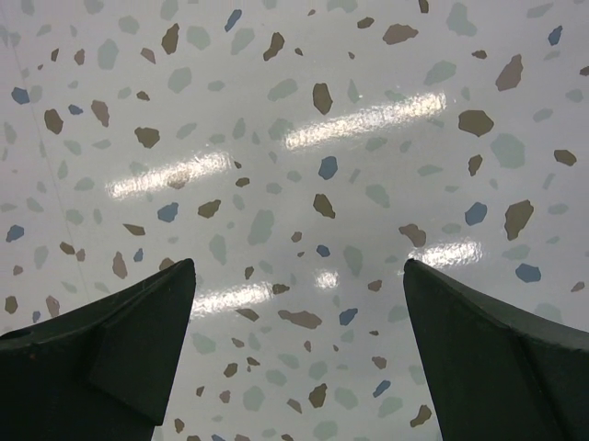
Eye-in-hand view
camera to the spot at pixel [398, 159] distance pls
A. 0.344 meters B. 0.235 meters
B
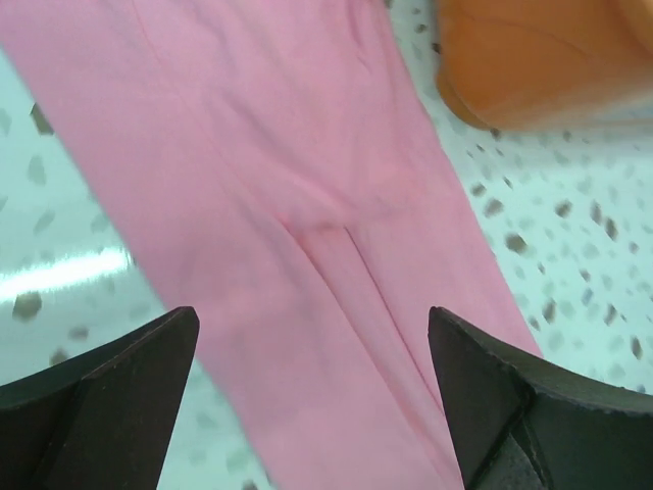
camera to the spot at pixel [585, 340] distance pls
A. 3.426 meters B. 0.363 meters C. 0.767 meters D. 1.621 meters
B
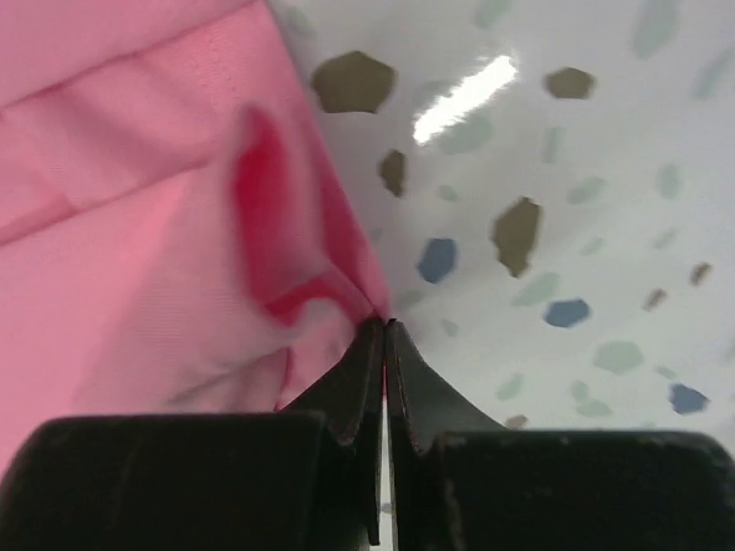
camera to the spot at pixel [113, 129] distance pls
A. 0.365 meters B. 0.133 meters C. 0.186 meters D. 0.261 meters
B
